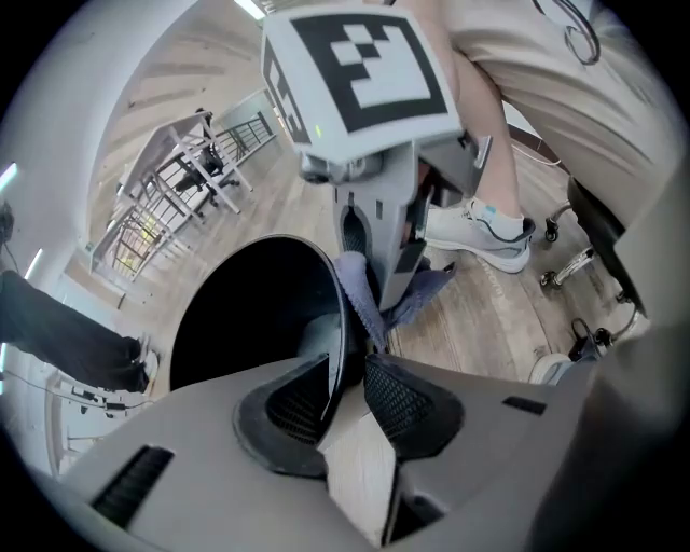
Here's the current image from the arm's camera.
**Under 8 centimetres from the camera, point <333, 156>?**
Yes

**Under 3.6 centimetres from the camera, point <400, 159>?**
No

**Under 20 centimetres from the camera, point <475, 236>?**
No

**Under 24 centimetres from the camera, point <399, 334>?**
No

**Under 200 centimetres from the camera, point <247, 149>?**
No

